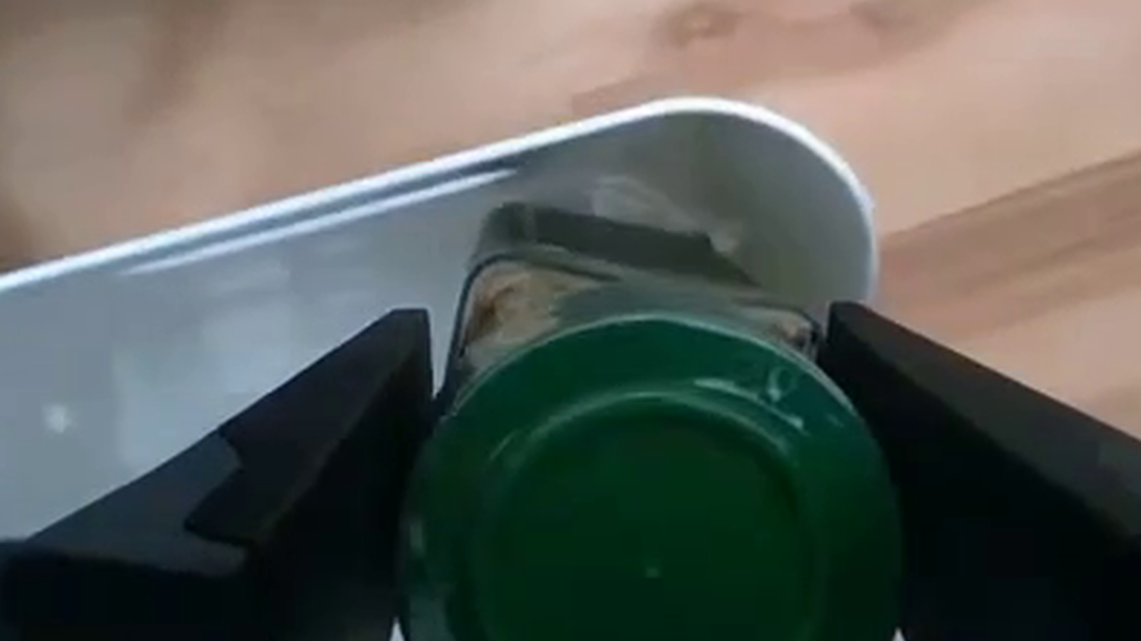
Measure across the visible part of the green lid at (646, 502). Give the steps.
Actual size ≈ 4.0 cm
Edge pixels: (408, 502), (894, 502)
Size in pixels = 894 − 408 = 486 px
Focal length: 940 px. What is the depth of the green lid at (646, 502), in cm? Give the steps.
Depth = focal length × actual size ÷ size in pixels = 940 × 4.0 ÷ 486 = 7.7 cm
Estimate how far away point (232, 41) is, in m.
0.191
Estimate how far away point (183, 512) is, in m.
0.060
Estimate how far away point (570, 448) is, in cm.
7.6
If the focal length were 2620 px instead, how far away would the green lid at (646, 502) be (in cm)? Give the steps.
Depth = focal length × actual size ÷ size in pixels = 2620 × 4.0 ÷ 486 = 21.6 cm
